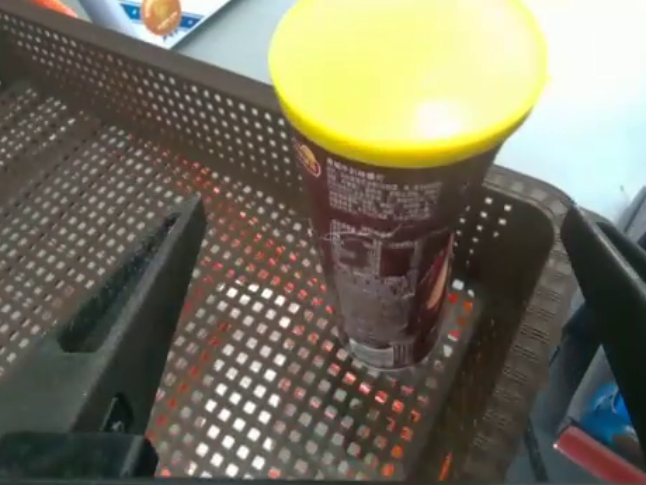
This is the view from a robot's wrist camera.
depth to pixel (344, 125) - 14.0 centimeters.
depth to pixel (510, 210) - 27.3 centimeters.
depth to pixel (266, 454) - 29.2 centimeters.
